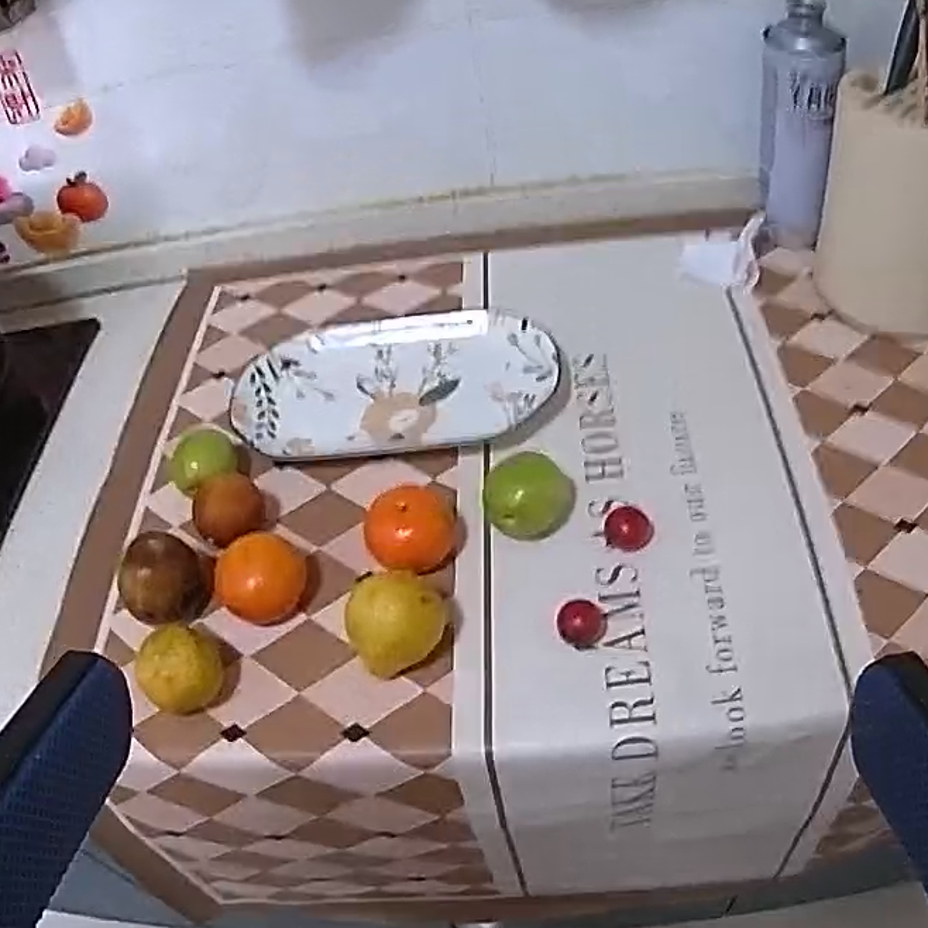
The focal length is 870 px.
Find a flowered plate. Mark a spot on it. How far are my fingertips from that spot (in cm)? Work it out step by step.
Where the fingertips would meet: pixel (493, 649), depth ~ 12.9 cm
Flowered plate: pixel (443, 377), depth ~ 73.6 cm
Forward = object depth - fingertip depth = 73.6 - 12.9 = 60.7 cm
Right of the fingertips ~ -3.7 cm
Down from the fingertips ~ -6.3 cm
Total distance = sqrt(forward**2 + right**2 + down**2) = sqrt(60.7**2 + (-3.7)**2 + (-6.3)**2) = 61.1 cm
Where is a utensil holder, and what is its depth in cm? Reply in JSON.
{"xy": [906, 192], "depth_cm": 61.4}
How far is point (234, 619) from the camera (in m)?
0.591
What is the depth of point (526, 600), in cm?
57.4
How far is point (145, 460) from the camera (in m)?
0.721
